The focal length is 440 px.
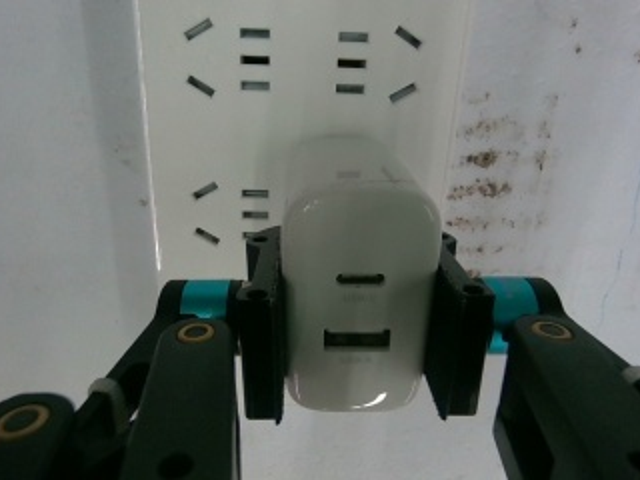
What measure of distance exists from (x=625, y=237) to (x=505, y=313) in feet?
0.388

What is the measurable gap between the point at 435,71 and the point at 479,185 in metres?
0.055

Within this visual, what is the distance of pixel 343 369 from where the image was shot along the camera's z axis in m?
0.092

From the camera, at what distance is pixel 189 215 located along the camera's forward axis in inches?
4.96

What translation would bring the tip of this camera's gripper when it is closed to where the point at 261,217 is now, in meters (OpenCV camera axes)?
(-0.021, -0.013, 0.015)

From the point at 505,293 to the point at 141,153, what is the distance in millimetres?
121

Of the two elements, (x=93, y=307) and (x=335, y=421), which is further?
(x=335, y=421)

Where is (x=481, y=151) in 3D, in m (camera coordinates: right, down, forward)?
(0.056, -0.031, 0.154)

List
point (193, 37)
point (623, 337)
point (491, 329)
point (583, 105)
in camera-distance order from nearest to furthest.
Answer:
point (491, 329), point (193, 37), point (583, 105), point (623, 337)

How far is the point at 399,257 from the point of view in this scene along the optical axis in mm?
84

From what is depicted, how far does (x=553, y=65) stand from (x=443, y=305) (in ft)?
0.350

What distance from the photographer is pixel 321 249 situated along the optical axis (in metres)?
0.082

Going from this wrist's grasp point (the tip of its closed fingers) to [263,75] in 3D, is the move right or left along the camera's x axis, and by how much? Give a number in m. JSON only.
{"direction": "left", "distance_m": 0.019}

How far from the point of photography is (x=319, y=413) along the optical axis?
0.190m

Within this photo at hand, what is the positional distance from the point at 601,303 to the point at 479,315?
0.132 metres

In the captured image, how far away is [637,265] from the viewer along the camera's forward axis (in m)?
0.175

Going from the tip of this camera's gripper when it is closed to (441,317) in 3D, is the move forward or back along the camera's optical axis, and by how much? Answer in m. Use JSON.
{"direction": "back", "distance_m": 0.026}

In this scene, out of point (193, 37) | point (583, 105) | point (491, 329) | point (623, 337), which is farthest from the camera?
point (623, 337)

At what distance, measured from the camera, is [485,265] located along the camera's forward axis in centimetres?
17.0

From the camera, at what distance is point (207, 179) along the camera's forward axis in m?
0.123

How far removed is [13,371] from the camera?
0.568ft

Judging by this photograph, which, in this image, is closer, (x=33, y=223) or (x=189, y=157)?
(x=189, y=157)

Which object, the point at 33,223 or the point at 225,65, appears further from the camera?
the point at 33,223

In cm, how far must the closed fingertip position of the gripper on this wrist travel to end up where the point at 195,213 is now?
4.5

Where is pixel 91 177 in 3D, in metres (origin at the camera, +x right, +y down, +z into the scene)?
(-0.080, -0.022, 0.148)

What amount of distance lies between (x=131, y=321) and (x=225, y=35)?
115 mm

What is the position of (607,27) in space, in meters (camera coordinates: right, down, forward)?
(0.093, -0.069, 0.143)
